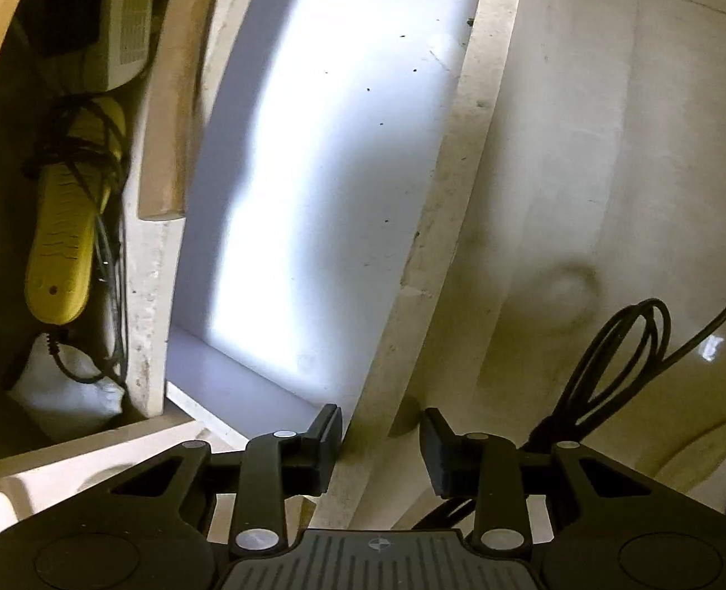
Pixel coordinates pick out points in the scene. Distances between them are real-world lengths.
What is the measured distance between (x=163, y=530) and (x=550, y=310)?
7.70 inches

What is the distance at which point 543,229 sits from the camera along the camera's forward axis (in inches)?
7.77

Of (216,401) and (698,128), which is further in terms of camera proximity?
(216,401)

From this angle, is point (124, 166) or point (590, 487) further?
point (124, 166)

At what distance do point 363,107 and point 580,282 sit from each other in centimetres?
16.9

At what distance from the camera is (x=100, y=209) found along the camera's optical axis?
224 millimetres

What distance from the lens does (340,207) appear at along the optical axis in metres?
0.261

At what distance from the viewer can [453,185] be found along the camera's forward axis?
116mm

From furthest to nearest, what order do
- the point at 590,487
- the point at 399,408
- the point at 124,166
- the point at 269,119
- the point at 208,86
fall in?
the point at 269,119, the point at 124,166, the point at 208,86, the point at 399,408, the point at 590,487

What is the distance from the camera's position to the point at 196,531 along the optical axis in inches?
2.27

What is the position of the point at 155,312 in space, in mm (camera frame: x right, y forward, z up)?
(-126, 230, -9)

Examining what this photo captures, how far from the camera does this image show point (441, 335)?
131 millimetres

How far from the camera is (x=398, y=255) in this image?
243 millimetres

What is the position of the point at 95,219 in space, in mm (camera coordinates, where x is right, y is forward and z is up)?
(-170, 221, 50)

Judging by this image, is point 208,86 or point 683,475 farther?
point 208,86

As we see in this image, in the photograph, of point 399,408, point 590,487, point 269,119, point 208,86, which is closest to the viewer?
point 590,487

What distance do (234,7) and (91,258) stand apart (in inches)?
6.92

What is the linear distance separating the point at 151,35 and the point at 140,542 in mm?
304

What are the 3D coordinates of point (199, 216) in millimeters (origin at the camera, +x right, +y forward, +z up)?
(-140, 334, 68)

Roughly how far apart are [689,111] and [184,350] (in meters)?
0.383

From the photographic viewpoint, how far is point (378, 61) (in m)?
0.241

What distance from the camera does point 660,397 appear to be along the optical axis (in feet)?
0.558

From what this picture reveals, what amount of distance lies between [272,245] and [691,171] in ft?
0.892
